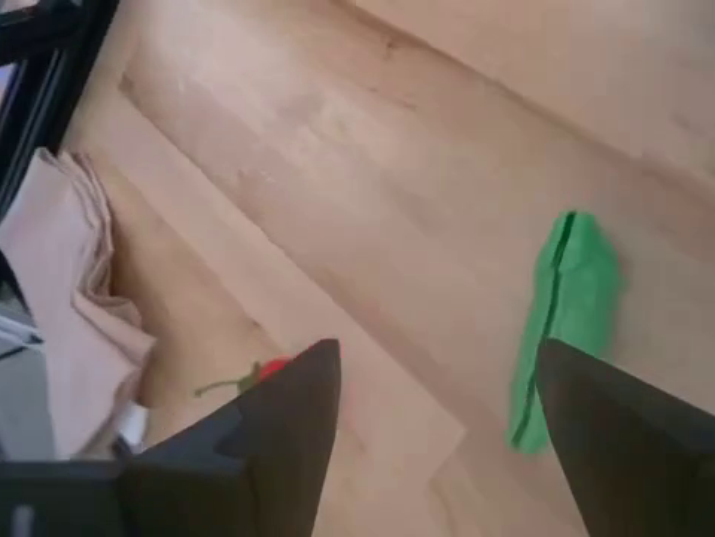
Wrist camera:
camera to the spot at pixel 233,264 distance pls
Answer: ~317 millimeters
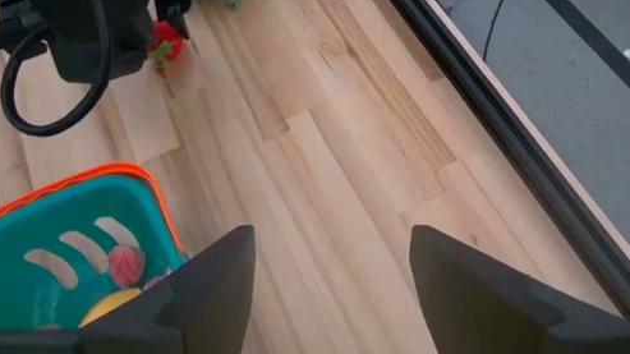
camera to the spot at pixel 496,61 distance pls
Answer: ~1403 millimeters
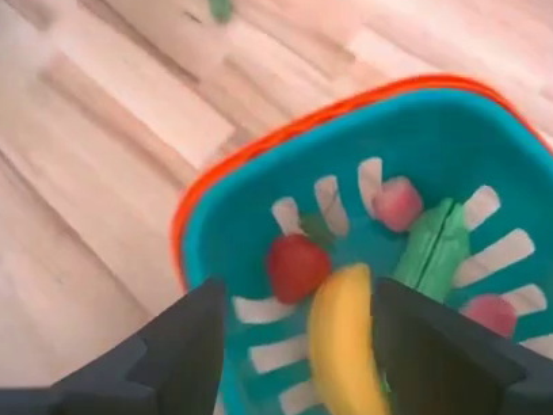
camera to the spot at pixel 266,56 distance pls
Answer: ~334 millimeters
